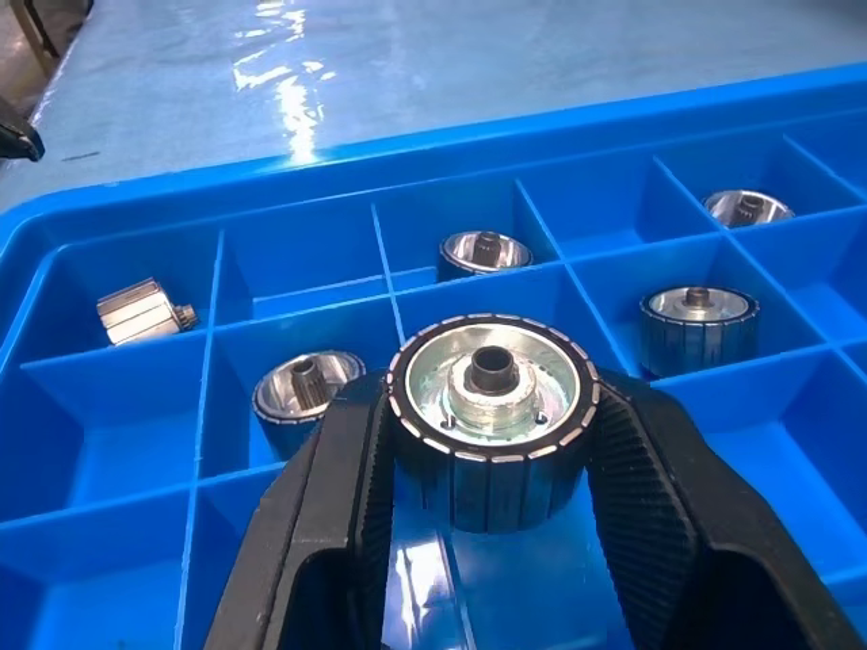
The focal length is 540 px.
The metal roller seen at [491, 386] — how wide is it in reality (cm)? 3.0 centimetres
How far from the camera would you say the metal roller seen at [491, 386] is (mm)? 83 millimetres
